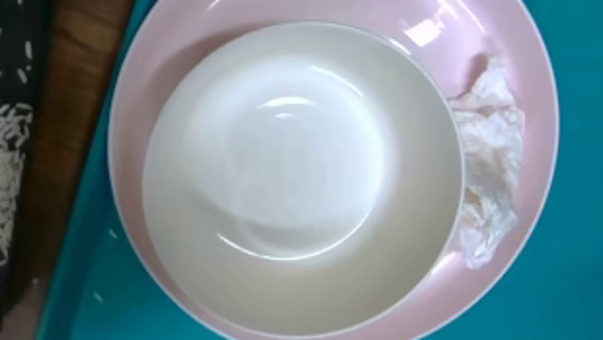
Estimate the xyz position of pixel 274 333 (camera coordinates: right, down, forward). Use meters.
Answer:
(-0.011, 0.066, 0.255)

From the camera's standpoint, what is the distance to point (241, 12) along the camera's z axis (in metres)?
0.26

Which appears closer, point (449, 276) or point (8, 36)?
point (8, 36)

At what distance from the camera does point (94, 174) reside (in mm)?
260

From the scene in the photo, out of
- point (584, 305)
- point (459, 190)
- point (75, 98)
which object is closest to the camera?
point (459, 190)

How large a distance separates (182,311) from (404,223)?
0.359ft

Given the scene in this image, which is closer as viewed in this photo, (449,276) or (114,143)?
(114,143)

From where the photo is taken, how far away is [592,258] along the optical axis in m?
0.32

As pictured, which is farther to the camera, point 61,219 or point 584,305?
point 584,305

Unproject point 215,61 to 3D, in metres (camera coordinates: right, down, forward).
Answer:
(-0.035, -0.044, 0.258)

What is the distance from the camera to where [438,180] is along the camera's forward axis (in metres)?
0.26

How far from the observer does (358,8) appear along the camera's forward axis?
27.2 centimetres

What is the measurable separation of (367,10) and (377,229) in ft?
0.30

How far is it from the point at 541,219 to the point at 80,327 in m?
0.22

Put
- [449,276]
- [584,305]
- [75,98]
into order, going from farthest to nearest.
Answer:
1. [584,305]
2. [449,276]
3. [75,98]

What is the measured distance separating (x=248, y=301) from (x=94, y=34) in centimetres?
13.0

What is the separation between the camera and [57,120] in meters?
0.27

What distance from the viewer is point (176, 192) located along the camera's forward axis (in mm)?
265

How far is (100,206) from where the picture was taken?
0.27m

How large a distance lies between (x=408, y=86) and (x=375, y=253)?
0.07 metres

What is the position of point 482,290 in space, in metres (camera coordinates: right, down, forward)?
(0.078, 0.053, 0.285)

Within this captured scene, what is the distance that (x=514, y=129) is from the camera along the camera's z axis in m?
0.28

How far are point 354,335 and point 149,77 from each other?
0.14 m
